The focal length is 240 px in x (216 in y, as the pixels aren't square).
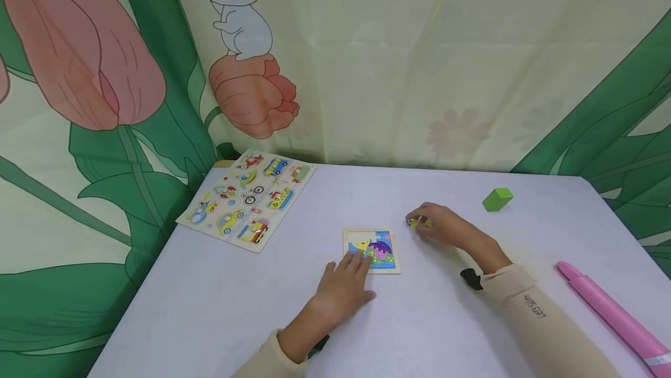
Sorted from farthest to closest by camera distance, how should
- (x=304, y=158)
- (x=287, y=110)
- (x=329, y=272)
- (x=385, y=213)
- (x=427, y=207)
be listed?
(x=304, y=158)
(x=287, y=110)
(x=385, y=213)
(x=427, y=207)
(x=329, y=272)

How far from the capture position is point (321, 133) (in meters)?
0.63

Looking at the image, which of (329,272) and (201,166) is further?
(201,166)

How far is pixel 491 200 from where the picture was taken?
555 millimetres

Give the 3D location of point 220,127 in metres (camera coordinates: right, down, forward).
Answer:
(-0.319, -0.194, 0.701)

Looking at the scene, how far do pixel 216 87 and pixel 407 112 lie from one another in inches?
17.90

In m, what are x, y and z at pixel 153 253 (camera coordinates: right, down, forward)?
(-0.389, 0.155, 0.534)

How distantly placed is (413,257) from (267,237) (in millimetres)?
311

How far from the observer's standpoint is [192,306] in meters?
0.45

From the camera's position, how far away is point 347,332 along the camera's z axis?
0.41 m

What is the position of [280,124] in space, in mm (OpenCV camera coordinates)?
(-143, -199, 679)

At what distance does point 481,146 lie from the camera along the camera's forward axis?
2.094ft

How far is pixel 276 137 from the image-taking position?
2.387 feet

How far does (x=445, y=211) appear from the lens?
461 millimetres

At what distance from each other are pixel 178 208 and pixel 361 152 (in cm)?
50.7

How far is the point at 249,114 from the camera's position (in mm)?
608

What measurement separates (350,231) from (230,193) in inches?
12.43

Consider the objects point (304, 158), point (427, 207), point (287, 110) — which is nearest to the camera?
point (427, 207)

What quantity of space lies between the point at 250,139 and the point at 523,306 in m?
0.71

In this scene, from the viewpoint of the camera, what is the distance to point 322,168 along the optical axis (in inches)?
27.15

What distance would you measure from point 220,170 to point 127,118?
231 millimetres

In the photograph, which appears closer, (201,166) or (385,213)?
(385,213)

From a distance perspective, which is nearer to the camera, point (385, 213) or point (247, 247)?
point (247, 247)
